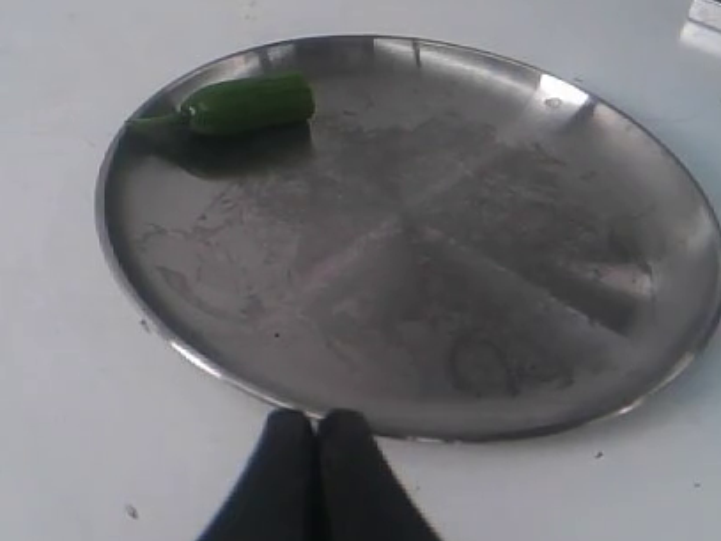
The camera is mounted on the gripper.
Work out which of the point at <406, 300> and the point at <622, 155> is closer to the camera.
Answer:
the point at <406, 300>
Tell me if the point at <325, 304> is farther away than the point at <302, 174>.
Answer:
no
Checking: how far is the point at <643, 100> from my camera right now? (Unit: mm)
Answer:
475 millimeters
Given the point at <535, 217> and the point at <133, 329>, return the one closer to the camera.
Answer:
the point at <133, 329>
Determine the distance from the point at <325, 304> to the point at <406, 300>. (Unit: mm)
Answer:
31 millimeters
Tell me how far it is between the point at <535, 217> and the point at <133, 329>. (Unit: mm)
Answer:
177 millimeters
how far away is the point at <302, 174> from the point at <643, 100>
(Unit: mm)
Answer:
203 millimeters
